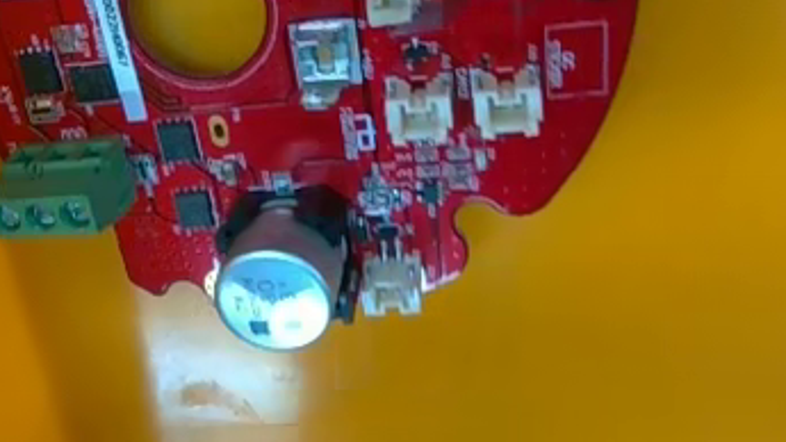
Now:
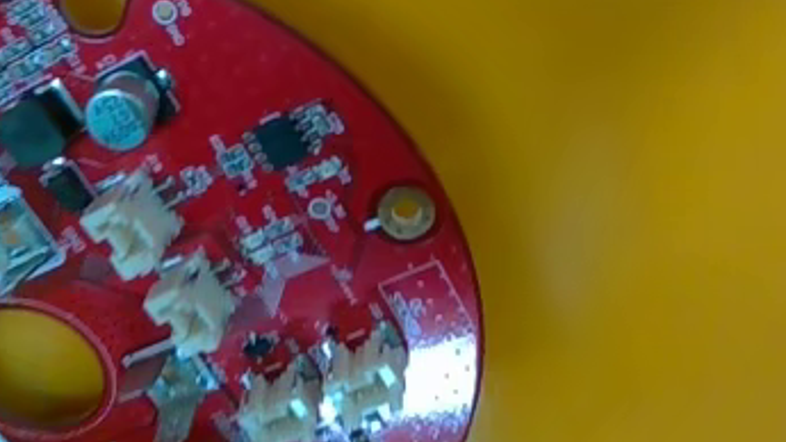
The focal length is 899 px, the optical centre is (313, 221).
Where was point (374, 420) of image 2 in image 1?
[483, 157]
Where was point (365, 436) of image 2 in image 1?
[467, 171]
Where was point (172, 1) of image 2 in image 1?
out of view
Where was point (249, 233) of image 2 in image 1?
out of view
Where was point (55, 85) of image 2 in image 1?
out of view
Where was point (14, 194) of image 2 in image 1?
out of view
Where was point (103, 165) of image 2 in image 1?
out of view
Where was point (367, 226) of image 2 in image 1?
out of view
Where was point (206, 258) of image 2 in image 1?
out of view
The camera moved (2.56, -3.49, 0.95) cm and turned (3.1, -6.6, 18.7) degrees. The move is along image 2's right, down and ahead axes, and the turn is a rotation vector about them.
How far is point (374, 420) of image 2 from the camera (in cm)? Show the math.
Same point in image 1: (483, 157)
Lens distortion: small
With the camera's turn undone = (483, 157) rotated by (-3.1, 6.6, -18.7) degrees = (568, 135)
Shift in y = 135 - 420 = -285 px
Pixels from centre = 135 - 221 = -86 px
Depth = (focal length * move down - pixels from centre * move ahead) / shift = (899 * (-3.49) - (-86) * 0.95) / (-285) = (-3137.51 - (-81.7)) / (-285) = -3055.81 / (-285) = 10.7 cm
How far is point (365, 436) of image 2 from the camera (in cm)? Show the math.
Same point in image 1: (467, 171)
Lens distortion: small
With the camera's turn undone = (467, 171) rotated by (-3.1, 6.6, -18.7) degrees = (557, 153)
Shift in y = 153 - 436 = -283 px
Pixels from centre = 153 - 221 = -68 px
Depth = (focal length * move down - pixels from centre * move ahead) / shift = (899 * (-3.49) - (-68) * 0.95) / (-283) = (-3137.51 - (-64.6)) / (-283) = -3072.91 / (-283) = 10.9 cm
